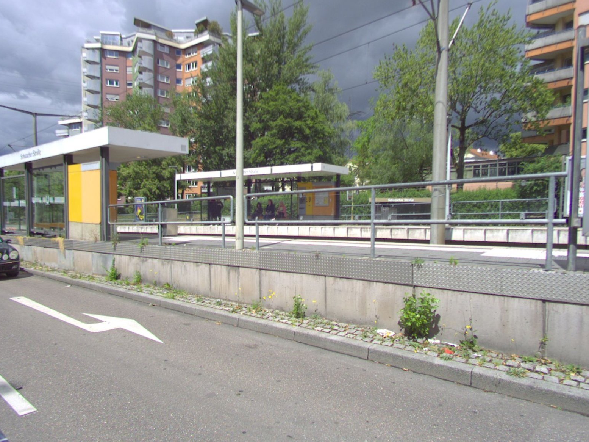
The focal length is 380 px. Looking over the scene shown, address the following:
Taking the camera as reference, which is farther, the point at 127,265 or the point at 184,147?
the point at 184,147

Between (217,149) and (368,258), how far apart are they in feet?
160

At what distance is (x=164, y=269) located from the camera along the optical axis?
7430 millimetres

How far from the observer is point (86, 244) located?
31.5ft

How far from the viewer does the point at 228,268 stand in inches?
245

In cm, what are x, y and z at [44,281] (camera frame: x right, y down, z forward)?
(-649, 154, 939)

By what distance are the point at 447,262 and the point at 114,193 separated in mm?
8249

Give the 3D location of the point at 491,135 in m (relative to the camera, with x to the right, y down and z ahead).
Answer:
(14.48, -6.13, 28.99)

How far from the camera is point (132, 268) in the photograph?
8.18 meters

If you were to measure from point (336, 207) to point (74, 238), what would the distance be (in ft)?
37.1

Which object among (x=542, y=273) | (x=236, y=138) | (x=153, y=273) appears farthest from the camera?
(x=153, y=273)

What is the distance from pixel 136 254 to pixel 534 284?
7189mm

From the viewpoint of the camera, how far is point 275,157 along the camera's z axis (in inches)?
1507

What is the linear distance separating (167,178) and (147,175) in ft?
8.51

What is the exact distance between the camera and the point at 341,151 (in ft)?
176

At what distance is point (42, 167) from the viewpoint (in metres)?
13.9

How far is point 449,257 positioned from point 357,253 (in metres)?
1.24

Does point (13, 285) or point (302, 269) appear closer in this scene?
point (302, 269)

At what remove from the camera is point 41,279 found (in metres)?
9.93

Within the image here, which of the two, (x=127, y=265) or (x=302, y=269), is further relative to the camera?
(x=127, y=265)

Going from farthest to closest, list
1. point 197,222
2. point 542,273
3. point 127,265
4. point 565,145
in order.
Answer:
1. point 565,145
2. point 127,265
3. point 197,222
4. point 542,273

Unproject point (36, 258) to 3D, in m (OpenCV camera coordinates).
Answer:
(-8.57, 1.22, 12.00)

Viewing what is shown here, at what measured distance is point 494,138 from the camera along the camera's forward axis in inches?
1142
